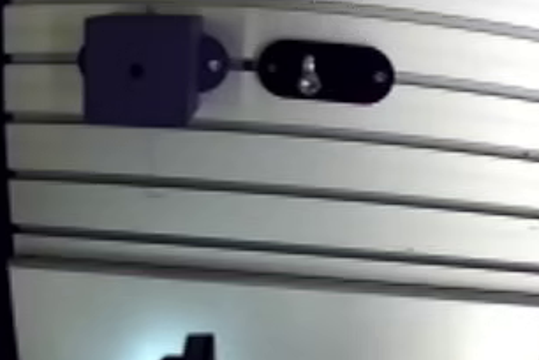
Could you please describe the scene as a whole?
A pale surface crossed by dark parallel grooves fills most of the view. Near the top, a dark purple block with a hole in its face sits to the left of a black rounded plate that holds a shiny metal piece. Part of a dark object and a bright glow are visible at the bottom edge.
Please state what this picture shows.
The picture shows a dark purple block-shaped part and a black oval plate with a shiny metal piece on a pale, slotted surface.
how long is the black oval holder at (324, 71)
11.1 cm
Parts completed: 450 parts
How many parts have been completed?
A total of 450 parts have been completed.
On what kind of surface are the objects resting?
They are on a pale surface with long, dark parallel slots.
